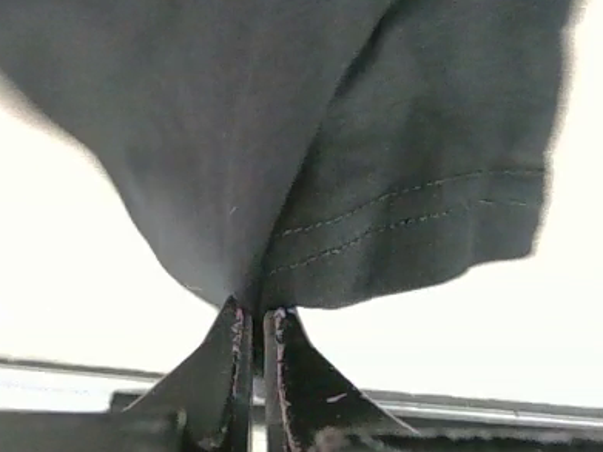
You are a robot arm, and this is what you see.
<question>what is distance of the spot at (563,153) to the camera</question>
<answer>17.1 cm.</answer>
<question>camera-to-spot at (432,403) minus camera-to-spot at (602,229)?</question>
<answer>6.9 cm.</answer>
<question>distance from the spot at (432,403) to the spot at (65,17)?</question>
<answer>20.2 cm.</answer>
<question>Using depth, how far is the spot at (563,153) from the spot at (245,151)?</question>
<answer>8.8 cm.</answer>
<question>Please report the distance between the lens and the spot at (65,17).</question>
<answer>16.1 cm.</answer>
